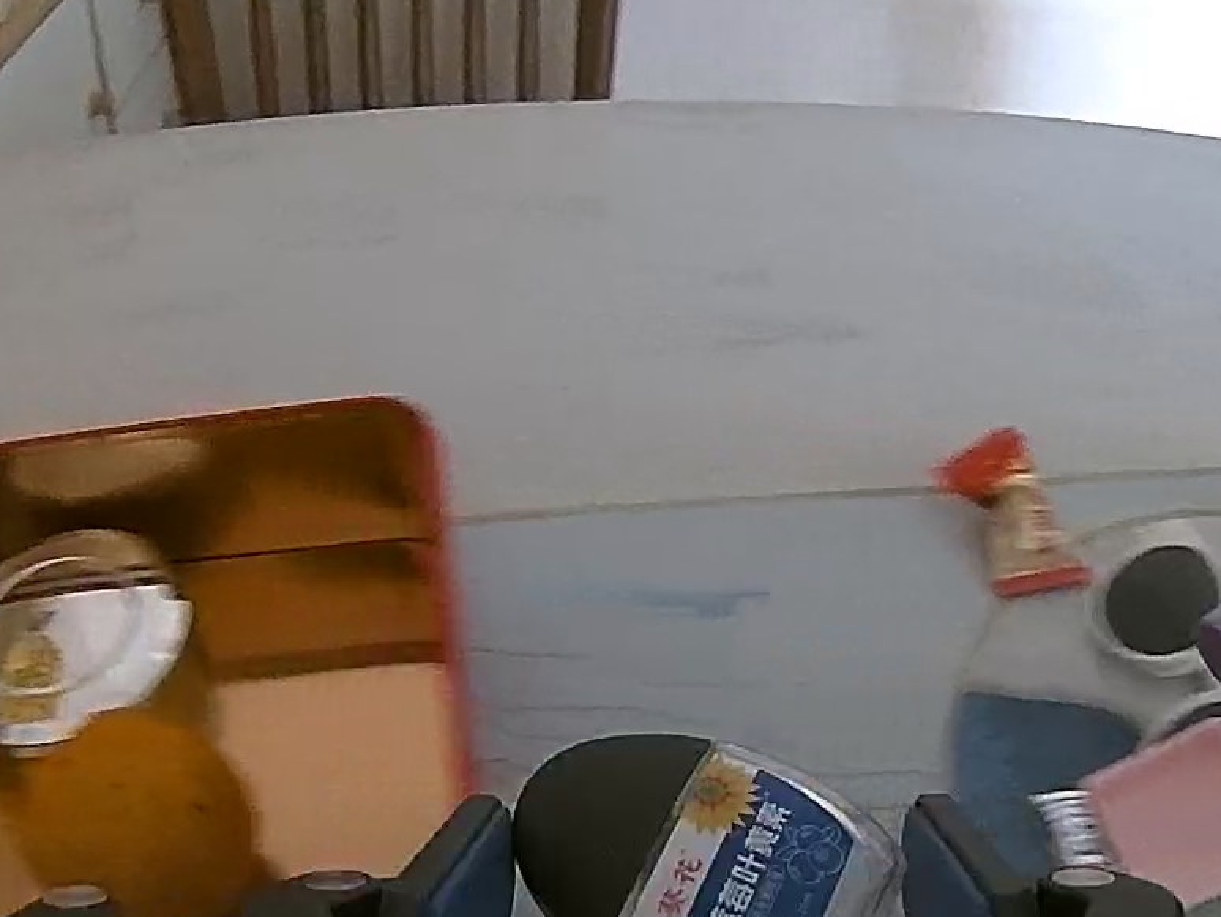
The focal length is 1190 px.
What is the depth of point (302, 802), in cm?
28.7
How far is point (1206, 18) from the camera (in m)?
1.258
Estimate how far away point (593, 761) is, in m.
0.160
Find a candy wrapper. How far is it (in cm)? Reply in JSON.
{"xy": [1030, 553], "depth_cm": 35.9}
